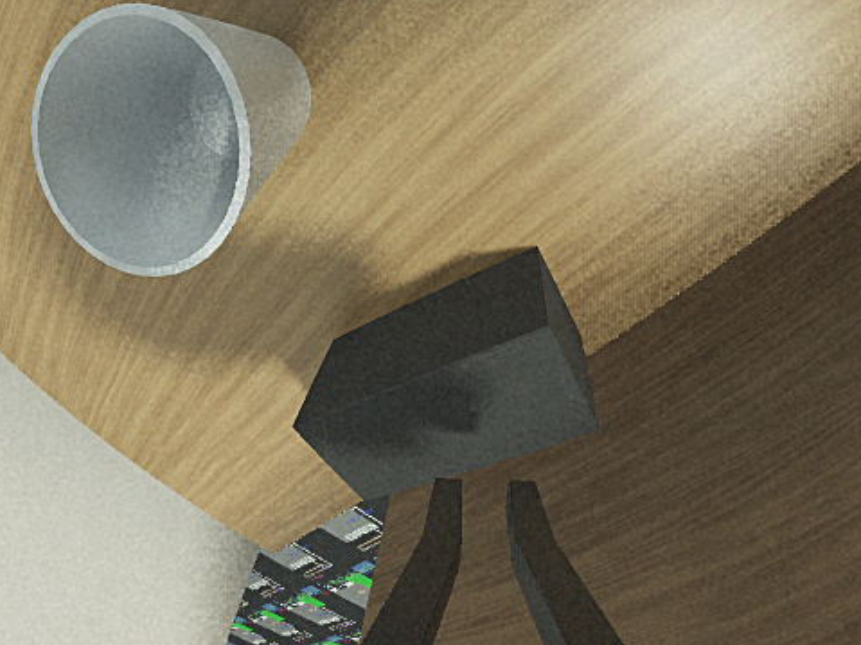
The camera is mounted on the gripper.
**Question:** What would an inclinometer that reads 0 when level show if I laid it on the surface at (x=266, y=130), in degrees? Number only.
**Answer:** 81

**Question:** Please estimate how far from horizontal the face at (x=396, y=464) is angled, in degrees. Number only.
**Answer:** 0

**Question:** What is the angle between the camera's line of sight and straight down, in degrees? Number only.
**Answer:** 33

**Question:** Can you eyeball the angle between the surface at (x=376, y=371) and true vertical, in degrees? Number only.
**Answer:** 0

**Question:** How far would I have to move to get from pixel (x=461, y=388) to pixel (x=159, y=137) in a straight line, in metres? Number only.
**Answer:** 0.148

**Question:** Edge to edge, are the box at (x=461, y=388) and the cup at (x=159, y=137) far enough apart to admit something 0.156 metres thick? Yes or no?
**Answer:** No

